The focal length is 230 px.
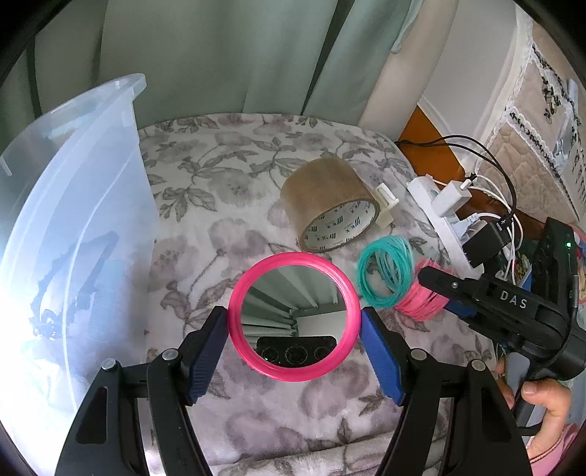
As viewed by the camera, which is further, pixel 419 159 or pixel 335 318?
pixel 419 159

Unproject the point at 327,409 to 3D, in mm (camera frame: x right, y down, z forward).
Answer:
(32, 138, 158)

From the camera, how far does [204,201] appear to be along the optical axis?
0.252m

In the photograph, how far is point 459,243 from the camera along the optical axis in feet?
0.833

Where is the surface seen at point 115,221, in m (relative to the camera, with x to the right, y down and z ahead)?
(-0.129, -0.021, 0.126)

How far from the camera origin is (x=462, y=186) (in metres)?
0.230

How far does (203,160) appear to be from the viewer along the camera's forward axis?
0.289 m

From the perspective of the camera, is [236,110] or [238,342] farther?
[236,110]

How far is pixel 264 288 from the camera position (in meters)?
0.118

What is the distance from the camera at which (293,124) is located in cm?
37.2

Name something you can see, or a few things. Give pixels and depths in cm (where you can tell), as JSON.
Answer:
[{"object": "flowered blanket", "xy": [220, 176], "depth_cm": 27.6}, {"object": "white power strip", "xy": [448, 219], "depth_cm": 27.1}, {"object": "white plastic clip", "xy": [386, 205], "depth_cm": 23.4}, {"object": "clear plastic container", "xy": [73, 220]}]

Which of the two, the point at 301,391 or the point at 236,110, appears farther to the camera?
the point at 236,110

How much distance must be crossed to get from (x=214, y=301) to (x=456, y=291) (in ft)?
0.676

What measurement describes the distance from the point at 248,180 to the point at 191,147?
127 millimetres

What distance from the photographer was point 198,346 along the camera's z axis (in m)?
0.078

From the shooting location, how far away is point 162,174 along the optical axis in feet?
0.875

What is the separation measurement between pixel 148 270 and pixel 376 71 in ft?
1.564

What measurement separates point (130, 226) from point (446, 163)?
43.6 centimetres
